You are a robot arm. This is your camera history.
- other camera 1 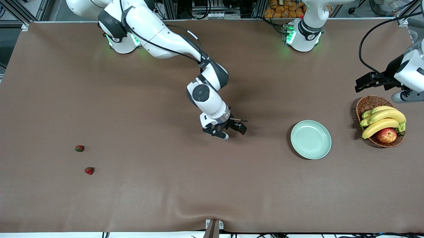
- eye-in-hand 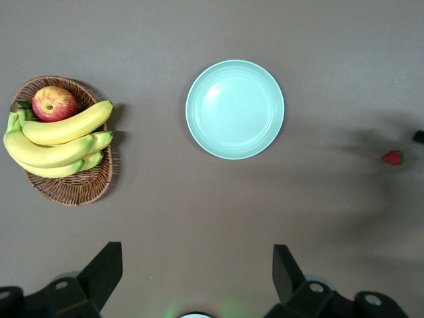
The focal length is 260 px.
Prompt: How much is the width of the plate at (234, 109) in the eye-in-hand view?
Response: 198 mm.

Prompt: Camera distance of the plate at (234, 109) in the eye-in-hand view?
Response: 536 mm.

